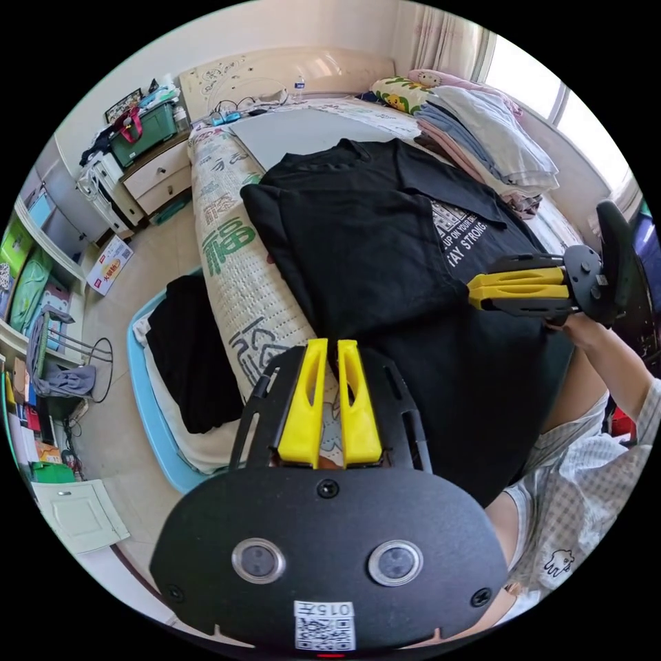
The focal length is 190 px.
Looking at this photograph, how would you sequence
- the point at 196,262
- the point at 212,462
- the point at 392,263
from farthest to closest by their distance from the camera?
the point at 196,262 → the point at 212,462 → the point at 392,263

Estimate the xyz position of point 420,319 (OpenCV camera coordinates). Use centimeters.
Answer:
(8.9, -1.7, 18.3)

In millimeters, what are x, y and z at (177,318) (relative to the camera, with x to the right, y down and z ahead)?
(-395, -46, 399)

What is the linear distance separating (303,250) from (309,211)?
0.079 metres

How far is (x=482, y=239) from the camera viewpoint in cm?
24.3

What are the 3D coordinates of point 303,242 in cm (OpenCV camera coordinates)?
(-3.5, -11.4, 21.7)

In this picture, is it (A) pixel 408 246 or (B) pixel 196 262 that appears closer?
(A) pixel 408 246

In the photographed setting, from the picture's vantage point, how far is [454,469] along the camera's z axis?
140 millimetres

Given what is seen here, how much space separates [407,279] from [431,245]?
0.079 metres

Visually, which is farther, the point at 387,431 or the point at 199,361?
the point at 199,361

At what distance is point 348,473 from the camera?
49 mm

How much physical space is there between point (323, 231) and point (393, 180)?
0.210m

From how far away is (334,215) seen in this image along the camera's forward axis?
235 mm

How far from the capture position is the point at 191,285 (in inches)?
16.77

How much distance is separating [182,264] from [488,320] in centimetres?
128.2

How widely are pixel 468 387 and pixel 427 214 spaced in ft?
0.819

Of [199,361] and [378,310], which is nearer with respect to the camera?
[378,310]

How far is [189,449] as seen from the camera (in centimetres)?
37.5

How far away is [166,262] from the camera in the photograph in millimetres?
850

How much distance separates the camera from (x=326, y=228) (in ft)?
0.742

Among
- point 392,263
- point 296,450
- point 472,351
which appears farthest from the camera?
point 392,263

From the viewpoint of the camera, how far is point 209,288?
25.4 cm

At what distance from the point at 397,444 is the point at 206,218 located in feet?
1.497
